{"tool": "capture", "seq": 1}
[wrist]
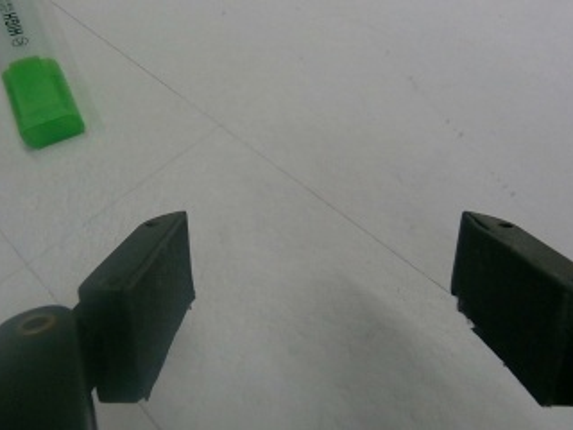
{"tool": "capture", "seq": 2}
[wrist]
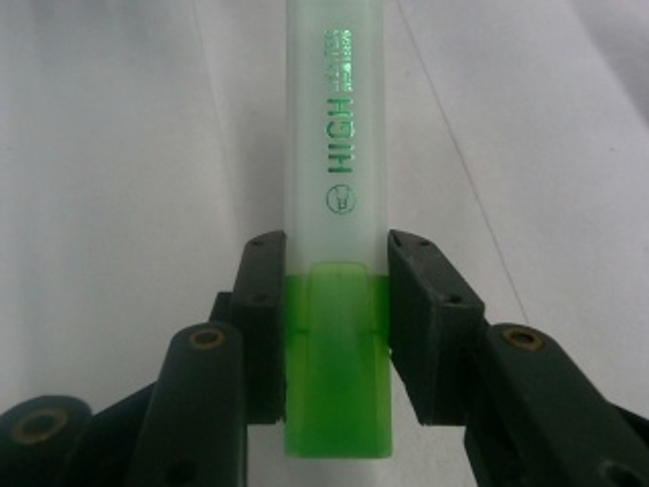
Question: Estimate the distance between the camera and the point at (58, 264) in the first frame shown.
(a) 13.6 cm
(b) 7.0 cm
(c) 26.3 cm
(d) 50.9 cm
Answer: (a) 13.6 cm

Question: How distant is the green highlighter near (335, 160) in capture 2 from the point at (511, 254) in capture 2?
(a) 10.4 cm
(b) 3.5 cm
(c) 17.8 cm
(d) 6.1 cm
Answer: (a) 10.4 cm

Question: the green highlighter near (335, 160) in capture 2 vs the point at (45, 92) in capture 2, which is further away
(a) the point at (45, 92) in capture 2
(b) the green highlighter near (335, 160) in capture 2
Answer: (a) the point at (45, 92) in capture 2

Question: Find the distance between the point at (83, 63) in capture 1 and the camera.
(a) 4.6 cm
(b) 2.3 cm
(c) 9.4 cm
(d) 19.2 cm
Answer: (d) 19.2 cm

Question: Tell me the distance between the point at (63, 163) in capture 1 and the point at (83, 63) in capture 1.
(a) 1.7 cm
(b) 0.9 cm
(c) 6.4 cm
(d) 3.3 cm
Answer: (c) 6.4 cm

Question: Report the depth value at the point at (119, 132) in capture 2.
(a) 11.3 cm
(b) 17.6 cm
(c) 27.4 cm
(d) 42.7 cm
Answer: (b) 17.6 cm

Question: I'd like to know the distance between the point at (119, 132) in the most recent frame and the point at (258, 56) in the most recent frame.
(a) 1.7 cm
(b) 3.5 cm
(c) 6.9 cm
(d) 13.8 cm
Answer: (c) 6.9 cm

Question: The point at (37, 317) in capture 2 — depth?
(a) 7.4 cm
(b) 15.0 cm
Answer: (b) 15.0 cm

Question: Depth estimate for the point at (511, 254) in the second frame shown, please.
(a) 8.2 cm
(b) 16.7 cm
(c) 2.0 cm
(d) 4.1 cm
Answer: (b) 16.7 cm

